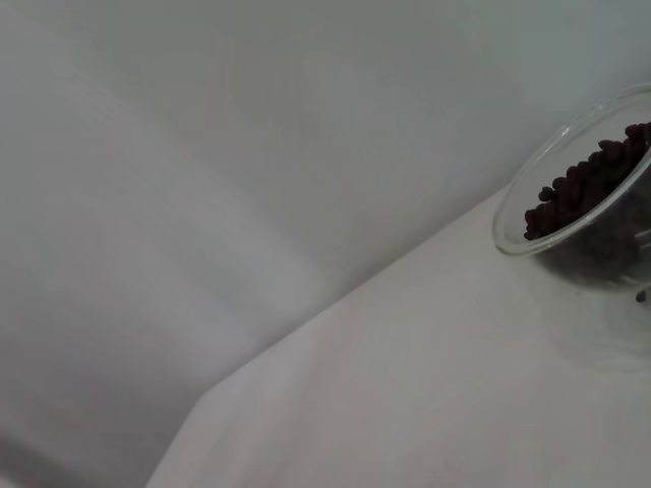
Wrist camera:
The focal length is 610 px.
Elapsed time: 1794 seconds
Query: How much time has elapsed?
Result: The elapsed time is 1794 seconds.
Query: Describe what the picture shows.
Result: A clear glass container holding small dark pieces that look like beans sits on a white surface beside a plain pale wall.
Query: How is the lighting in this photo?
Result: Dim and greyish
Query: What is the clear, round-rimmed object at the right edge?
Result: A glass container
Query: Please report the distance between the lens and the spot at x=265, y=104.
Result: 537 mm.
